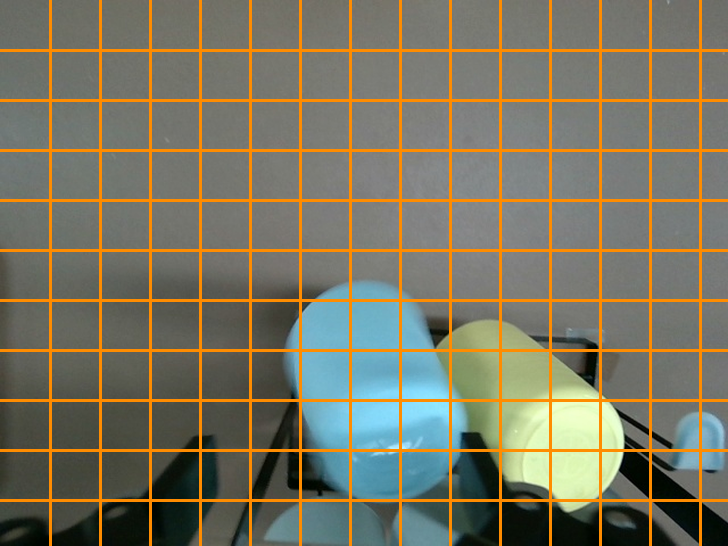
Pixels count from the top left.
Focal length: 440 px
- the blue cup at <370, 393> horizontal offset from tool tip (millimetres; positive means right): 11
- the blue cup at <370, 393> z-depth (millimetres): 162
